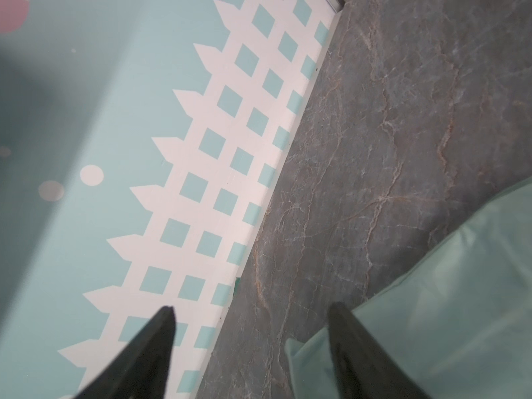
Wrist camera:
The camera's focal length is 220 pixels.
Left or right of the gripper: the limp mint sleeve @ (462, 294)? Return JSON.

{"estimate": "right"}

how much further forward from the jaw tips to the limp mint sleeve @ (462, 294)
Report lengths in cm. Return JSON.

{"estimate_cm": 2.2}

